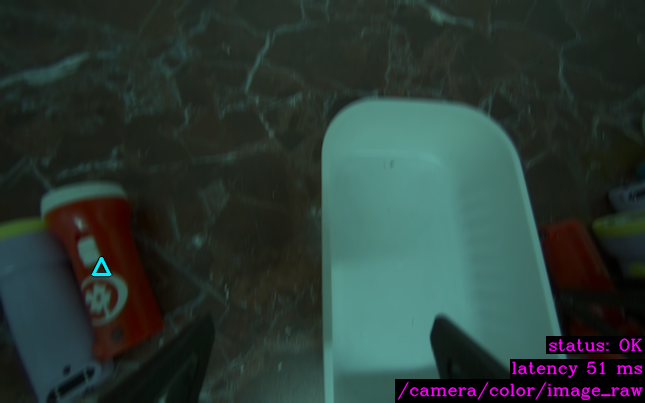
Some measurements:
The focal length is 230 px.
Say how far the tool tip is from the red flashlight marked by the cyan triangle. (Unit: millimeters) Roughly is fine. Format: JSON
{"value_mm": 170}
